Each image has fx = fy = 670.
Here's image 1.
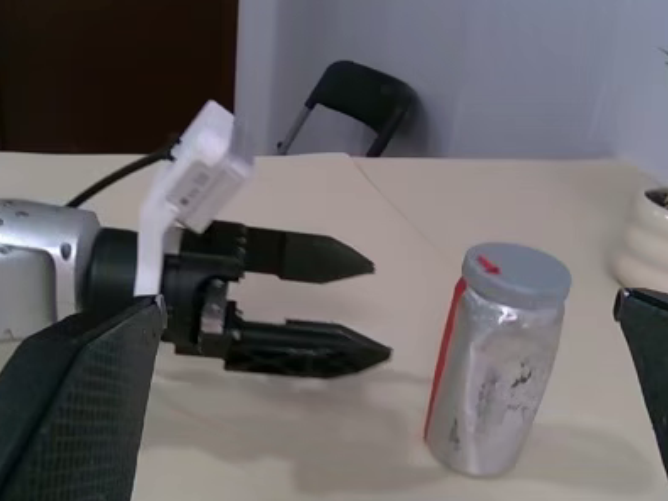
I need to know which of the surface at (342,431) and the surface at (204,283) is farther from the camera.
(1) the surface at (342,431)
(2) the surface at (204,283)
1
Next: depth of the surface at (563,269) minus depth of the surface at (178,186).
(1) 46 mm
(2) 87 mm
1
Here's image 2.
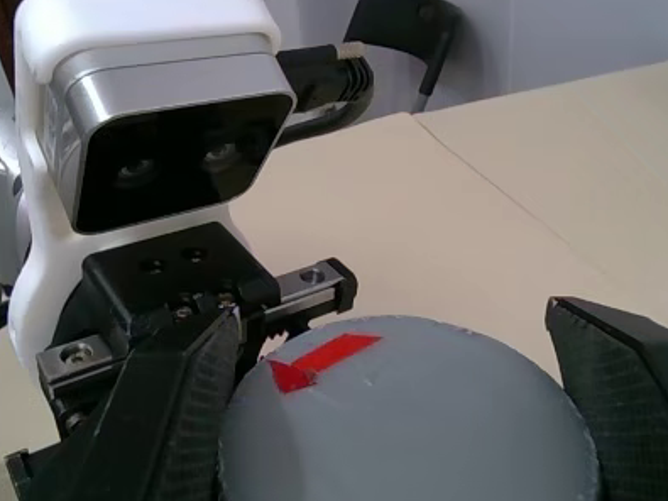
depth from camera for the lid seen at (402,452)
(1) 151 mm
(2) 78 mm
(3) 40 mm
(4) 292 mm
2
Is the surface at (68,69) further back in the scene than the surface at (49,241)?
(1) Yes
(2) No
2
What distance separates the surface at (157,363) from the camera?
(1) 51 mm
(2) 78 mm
2
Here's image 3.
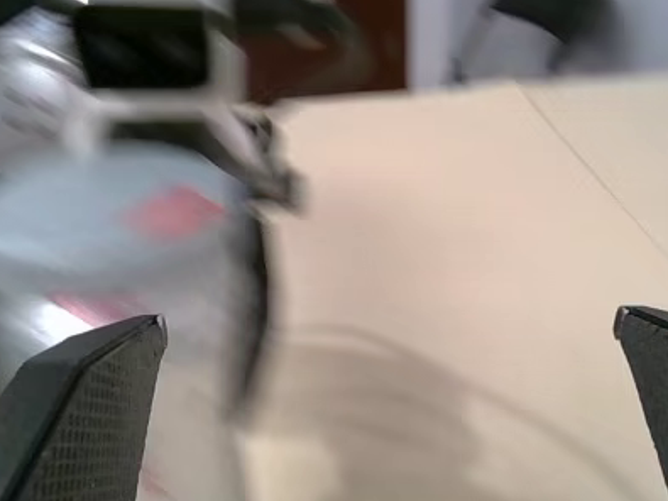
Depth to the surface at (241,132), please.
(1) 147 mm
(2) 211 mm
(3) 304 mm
2
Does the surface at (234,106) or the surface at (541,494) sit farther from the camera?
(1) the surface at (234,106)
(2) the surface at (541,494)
2
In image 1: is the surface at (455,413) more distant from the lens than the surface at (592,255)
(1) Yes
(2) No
2
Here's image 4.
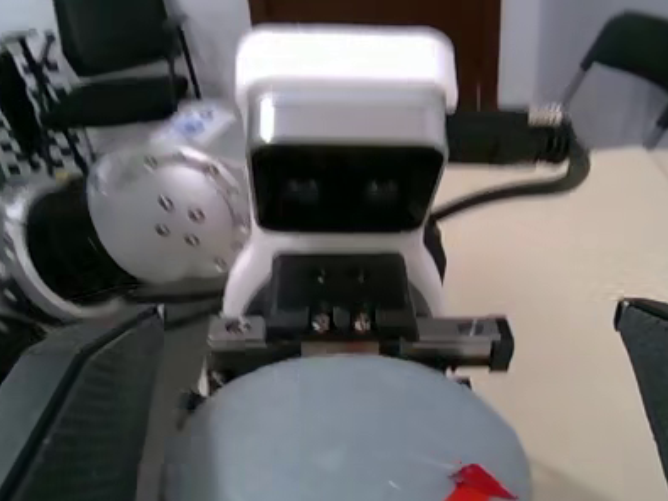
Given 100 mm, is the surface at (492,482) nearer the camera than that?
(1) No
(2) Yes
2
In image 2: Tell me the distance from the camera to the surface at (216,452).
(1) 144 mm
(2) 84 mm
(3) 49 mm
2
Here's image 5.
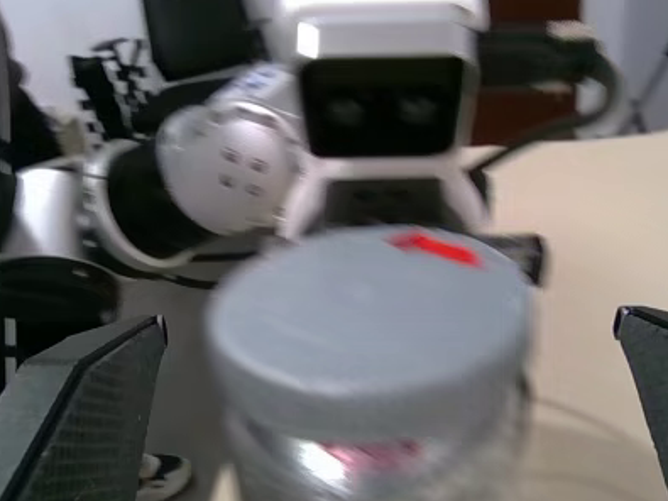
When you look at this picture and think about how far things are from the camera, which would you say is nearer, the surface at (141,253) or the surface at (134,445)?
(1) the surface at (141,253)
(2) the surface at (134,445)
2
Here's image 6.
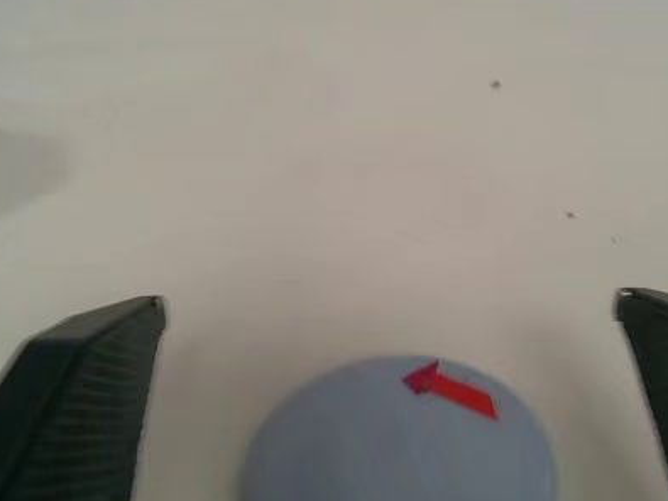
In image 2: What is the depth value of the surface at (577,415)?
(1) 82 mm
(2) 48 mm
1
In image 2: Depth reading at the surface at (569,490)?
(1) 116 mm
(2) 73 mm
2
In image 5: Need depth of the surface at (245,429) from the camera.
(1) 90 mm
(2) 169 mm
1
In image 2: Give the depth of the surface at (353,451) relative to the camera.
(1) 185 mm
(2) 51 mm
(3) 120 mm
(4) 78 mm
4
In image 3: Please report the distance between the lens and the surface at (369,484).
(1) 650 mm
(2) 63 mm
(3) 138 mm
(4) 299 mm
4
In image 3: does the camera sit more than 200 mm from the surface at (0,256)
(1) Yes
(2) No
2
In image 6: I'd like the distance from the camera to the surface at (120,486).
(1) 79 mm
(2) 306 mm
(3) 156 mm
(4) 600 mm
1
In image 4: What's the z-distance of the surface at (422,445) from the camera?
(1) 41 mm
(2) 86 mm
2
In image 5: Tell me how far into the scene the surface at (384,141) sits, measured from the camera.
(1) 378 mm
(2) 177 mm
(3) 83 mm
2
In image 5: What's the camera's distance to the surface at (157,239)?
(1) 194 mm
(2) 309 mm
2
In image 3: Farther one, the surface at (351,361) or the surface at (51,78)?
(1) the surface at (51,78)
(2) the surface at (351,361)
2
